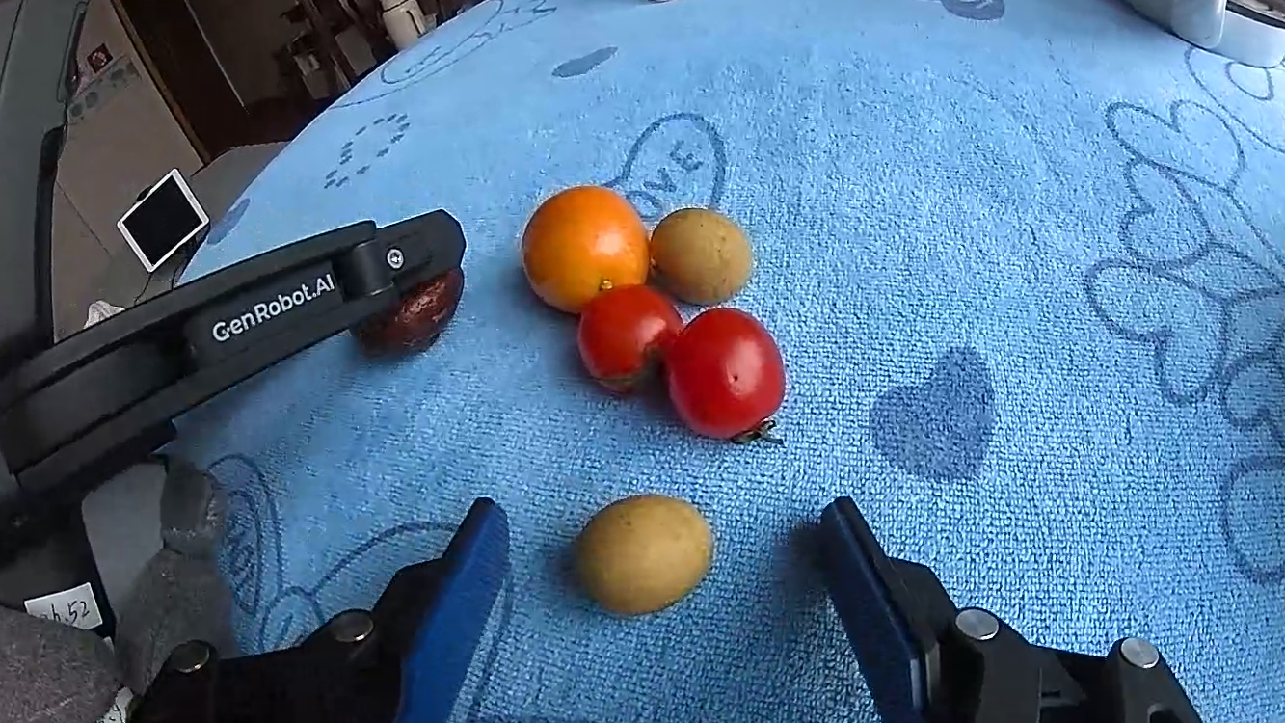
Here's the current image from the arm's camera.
**Question:** Would the small tan fruit located at column 646, row 551 go between two walls 1 cm apart? True or false?
**Answer:** False

**Question:** How far off is the small tan fruit located at column 646, row 551 from whoever took this picture? [cm]
**Answer:** 10.8

